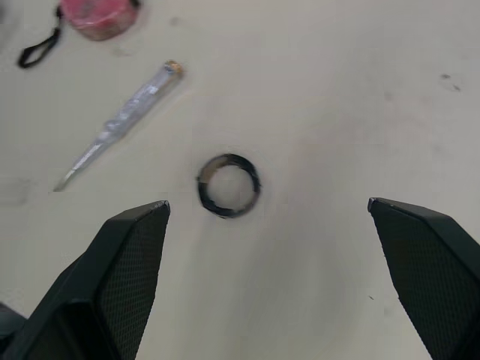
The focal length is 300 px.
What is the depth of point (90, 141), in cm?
23.4
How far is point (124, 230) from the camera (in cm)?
7.1
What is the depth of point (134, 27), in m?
0.264
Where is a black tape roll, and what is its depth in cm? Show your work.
Position in the image: (223, 160)
Edge pixels: (221, 155), (236, 217)
Size in pixels = √((236 - 221)² + (217 - 155)²) = 64 px
Real size ≈ 4.6 cm
Depth = focal length × real size / size in pixels = 300 × 4.6 / 64 = 21.6 cm
